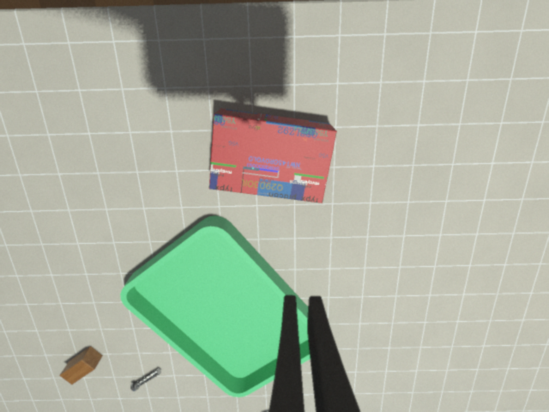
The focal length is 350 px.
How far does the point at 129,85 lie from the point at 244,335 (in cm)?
33.8

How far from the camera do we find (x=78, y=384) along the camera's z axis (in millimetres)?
508

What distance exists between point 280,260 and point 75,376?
32.4 centimetres

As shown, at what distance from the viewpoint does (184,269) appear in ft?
1.413

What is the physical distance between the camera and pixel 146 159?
38.0 cm

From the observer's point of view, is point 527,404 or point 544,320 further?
point 527,404

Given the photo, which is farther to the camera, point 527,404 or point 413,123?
point 527,404

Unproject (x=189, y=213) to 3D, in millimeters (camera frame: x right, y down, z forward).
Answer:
(-100, 9, 405)

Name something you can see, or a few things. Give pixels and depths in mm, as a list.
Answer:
- box [270,155]: 332 mm
- bolt [144,380]: 493 mm
- block [81,365]: 459 mm
- tray [216,305]: 452 mm

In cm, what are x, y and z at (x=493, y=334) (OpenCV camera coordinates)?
(30.1, 17.6, 47.5)

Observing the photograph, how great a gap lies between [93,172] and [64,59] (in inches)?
4.55

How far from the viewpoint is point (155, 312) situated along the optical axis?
44.6 cm

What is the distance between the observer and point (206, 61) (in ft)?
1.125

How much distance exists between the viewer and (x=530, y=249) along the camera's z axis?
0.425m

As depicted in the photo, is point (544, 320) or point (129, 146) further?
point (544, 320)

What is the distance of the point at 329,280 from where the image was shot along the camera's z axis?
0.441m

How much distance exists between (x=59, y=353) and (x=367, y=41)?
0.557m

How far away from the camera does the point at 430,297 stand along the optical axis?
0.451m
